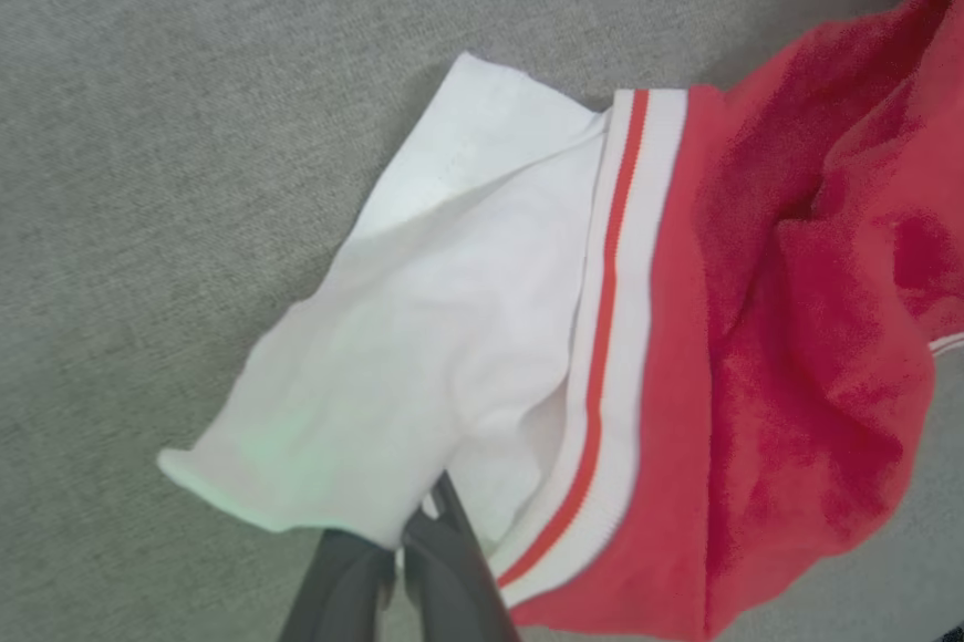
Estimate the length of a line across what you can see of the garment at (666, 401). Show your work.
True size ~ 15.7 cm
Edge pixels: (617, 94), (705, 639)
Size in the image = sqrt((705 - 617)**2 + (639 - 94)**2) = 552 px
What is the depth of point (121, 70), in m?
0.139
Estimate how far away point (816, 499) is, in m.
0.139
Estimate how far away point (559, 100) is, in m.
0.147
